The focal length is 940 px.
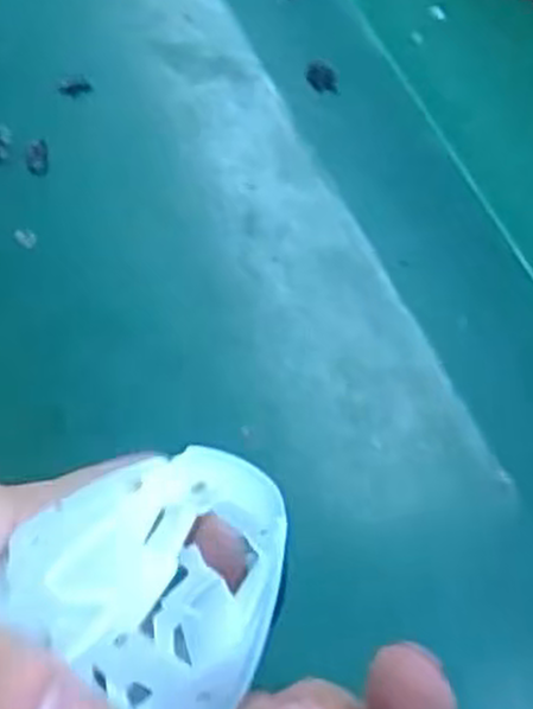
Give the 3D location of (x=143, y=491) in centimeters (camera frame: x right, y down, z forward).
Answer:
(-2.9, 3.2, 22.1)

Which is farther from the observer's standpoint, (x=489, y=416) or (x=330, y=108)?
(x=330, y=108)

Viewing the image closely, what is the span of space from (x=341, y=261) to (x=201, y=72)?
0.333 feet

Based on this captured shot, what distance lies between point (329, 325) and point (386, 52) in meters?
0.131

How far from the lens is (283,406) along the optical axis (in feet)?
1.108

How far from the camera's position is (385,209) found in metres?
0.372

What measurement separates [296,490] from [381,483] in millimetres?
29

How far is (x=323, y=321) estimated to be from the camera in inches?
13.66

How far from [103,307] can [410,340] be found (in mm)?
113

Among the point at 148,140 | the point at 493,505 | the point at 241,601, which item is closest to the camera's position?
the point at 241,601

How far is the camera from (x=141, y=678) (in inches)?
8.62

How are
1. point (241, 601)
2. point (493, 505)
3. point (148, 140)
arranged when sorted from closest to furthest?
point (241, 601) < point (493, 505) < point (148, 140)

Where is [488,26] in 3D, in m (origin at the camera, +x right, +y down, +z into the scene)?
(0.098, -0.146, 0.413)

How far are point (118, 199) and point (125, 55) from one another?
7.0 centimetres

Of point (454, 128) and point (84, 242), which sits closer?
point (84, 242)

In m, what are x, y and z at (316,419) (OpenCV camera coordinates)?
(0.017, 0.022, 0.337)

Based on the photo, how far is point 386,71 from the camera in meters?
0.393

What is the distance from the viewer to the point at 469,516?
0.327 metres

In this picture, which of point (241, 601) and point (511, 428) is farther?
point (511, 428)

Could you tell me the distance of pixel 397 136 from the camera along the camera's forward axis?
385mm

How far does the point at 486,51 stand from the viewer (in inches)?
16.09

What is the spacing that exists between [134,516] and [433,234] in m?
0.199

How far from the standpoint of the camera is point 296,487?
13.05 inches
